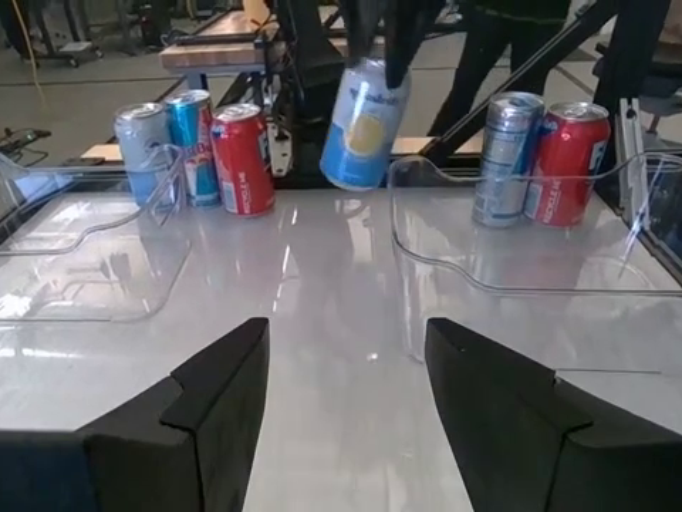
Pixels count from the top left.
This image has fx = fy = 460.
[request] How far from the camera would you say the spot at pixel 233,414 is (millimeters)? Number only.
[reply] 73
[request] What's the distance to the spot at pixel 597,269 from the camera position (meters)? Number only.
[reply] 0.464
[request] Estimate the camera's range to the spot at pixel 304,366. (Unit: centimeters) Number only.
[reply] 36.7
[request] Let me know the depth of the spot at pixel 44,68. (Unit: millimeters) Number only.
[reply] 4773
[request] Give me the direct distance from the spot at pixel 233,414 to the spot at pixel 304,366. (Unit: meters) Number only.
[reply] 0.301
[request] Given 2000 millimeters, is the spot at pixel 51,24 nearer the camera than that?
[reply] nope
